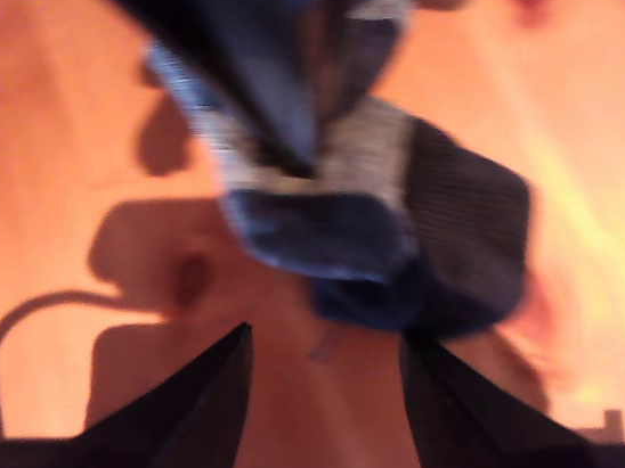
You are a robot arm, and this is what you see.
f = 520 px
> Say whether the spot at pixel 218,215 is located less than 20 inches from the camera that shot this. Reply YES or NO.
YES
> How far from the camera would you say the spot at pixel 102,328 is in inches? Just the number.
5.9
> What is the distance between the camera and the spot at pixel 227,300 in inches? Just the number.
6.1
> What distance is the spot at pixel 87,356 from the camera at in inches? Just the number.
5.9
> I want to know how far the spot at pixel 516,179 is from the camera. [inches] Just the number.
6.0
